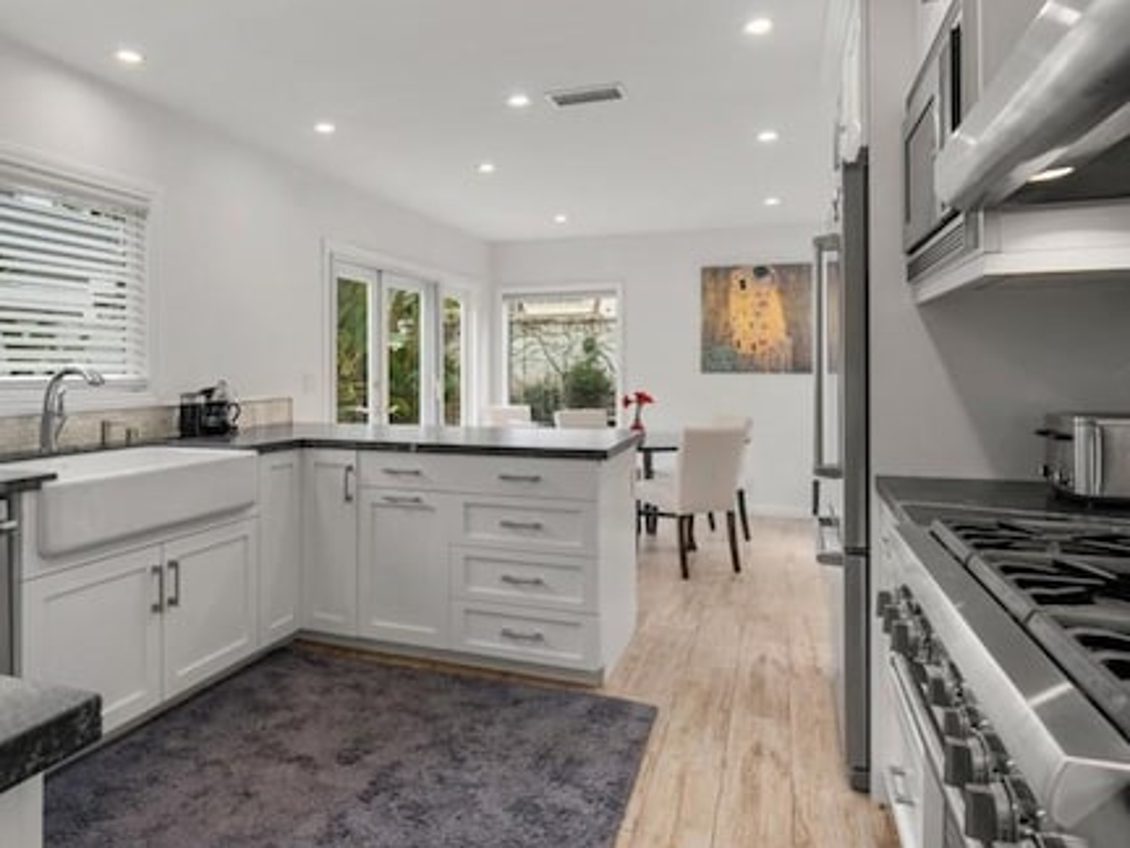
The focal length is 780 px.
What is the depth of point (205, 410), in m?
3.572
